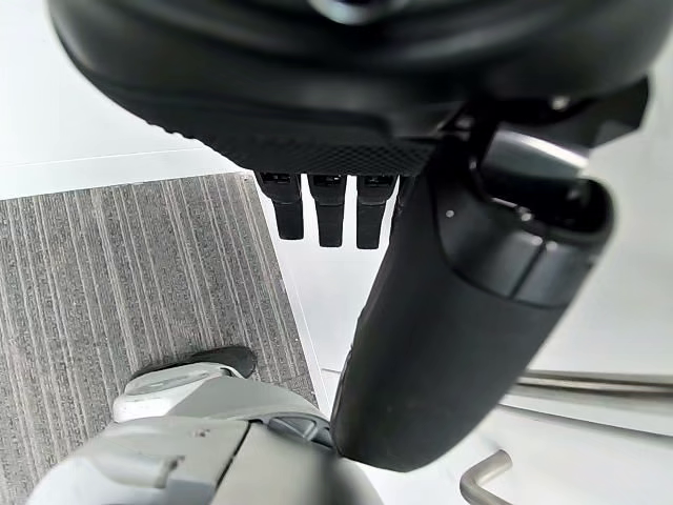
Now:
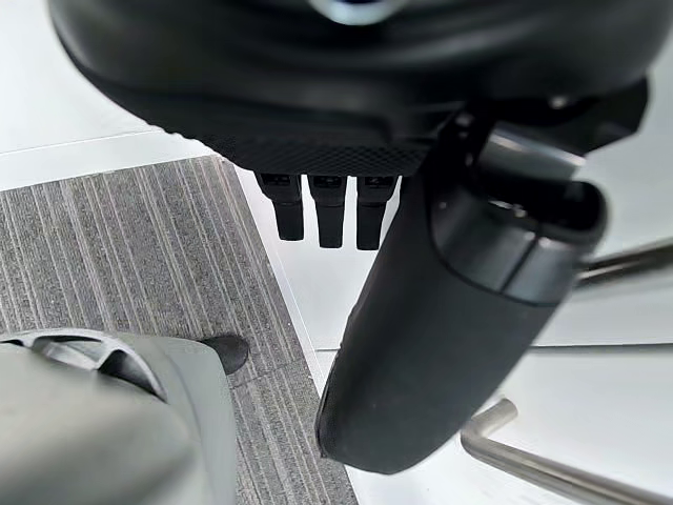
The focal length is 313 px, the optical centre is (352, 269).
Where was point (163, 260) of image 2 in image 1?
[182, 270]
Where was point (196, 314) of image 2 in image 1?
[208, 323]
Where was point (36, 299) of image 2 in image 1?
[59, 300]
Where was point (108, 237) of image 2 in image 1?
[132, 245]
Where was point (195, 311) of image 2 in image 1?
[207, 321]
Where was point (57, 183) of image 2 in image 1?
[88, 191]
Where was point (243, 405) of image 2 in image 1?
hidden
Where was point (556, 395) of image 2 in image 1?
[547, 456]
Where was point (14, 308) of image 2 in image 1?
[37, 308]
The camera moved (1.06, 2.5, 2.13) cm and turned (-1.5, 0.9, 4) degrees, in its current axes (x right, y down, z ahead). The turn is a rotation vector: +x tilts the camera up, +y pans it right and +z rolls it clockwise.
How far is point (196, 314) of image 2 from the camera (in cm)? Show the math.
Match in image 1: (208, 323)
Lens distortion: small
Corrected for the turn = (208, 323) rotated by (1.5, -0.9, -4) degrees = (207, 325)
Disparity in x = 207 - 196 = 11 px
Pixels from centre = 207 - 352 = -145 px
Depth = (focal length * move right - pixels from centre * move ahead) / disparity = (313 * 1.06 - (-145) * 2.13) / 11 = (331.78 - (-308.85)) / 11 = 640.63 / 11 = 58.2 cm
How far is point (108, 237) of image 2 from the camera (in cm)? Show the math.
Match in image 1: (132, 245)
Lens distortion: small
Corrected for the turn = (132, 245) rotated by (1.5, -0.9, -4) degrees = (123, 252)
Disparity in x = 123 - 108 = 15 px
Pixels from centre = 123 - 352 = -229 px
Depth = (focal length * move right - pixels from centre * move ahead) / disparity = (313 * 1.06 - (-229) * 2.13) / 15 = (331.78 - (-487.77)) / 15 = 819.55 / 15 = 54.6 cm
